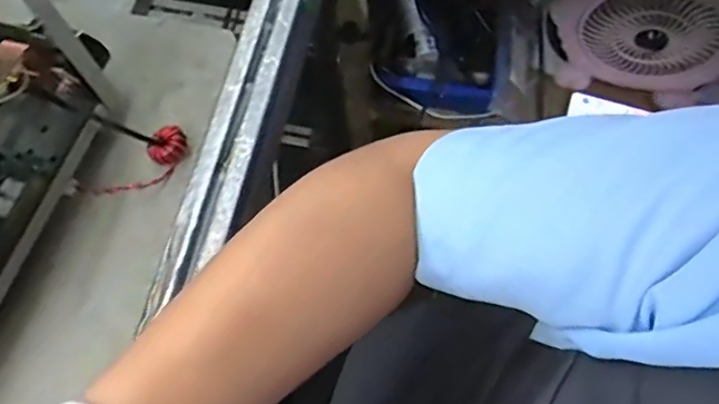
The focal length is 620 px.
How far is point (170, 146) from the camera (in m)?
0.454
